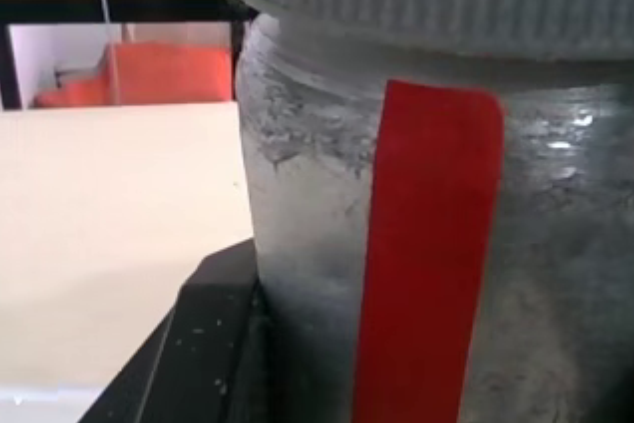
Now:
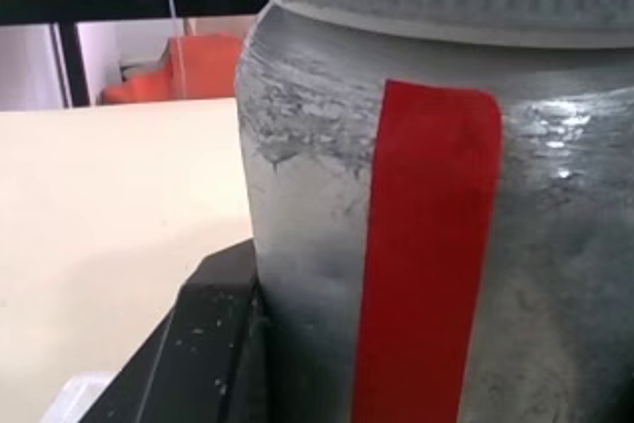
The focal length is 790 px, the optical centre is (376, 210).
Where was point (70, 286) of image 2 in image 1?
out of view
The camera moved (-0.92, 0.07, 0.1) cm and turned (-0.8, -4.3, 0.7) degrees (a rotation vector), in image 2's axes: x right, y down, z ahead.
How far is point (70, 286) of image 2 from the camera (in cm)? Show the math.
Same point in image 1: out of view, so can't triangulate
Depth by eye ~ 39.3 cm
